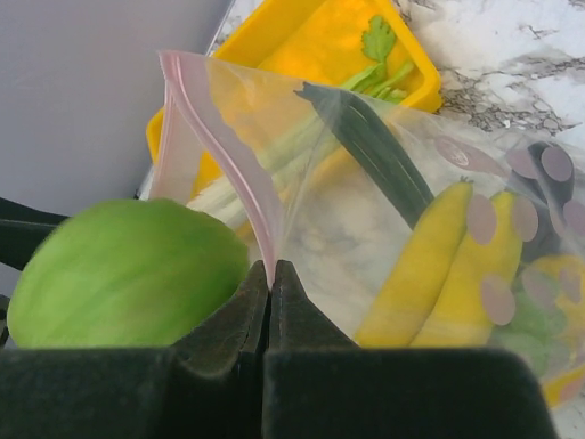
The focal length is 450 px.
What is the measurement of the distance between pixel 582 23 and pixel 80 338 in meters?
0.45

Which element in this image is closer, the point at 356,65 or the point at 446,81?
the point at 446,81

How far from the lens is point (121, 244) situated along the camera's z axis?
0.14 metres

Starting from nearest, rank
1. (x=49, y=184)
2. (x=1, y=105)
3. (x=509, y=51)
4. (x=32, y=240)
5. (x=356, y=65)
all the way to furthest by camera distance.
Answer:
(x=32, y=240)
(x=509, y=51)
(x=356, y=65)
(x=1, y=105)
(x=49, y=184)

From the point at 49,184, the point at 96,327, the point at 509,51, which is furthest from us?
the point at 49,184

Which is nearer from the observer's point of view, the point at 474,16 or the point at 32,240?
the point at 32,240

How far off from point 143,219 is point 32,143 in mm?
613

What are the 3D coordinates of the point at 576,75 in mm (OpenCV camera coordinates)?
(246, -124, 380)

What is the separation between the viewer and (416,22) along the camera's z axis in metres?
0.48

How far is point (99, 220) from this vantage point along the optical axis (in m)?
0.14

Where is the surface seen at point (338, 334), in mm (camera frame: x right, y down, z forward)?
(9, 22, 85)

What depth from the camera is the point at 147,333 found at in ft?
0.41

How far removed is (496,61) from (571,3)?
74 mm

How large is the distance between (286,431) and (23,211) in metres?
0.21

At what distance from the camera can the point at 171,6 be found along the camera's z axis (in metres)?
0.67

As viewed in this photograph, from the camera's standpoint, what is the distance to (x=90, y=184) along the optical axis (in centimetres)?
73.9

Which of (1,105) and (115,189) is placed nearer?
(1,105)

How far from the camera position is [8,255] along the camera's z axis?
214 mm

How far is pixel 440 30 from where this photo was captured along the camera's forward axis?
1.517 ft

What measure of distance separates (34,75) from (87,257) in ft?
1.93

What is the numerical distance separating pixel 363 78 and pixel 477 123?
0.12m

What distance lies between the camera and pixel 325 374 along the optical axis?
3.3cm

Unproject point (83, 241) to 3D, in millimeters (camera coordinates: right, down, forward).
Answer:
(-66, 7, 140)
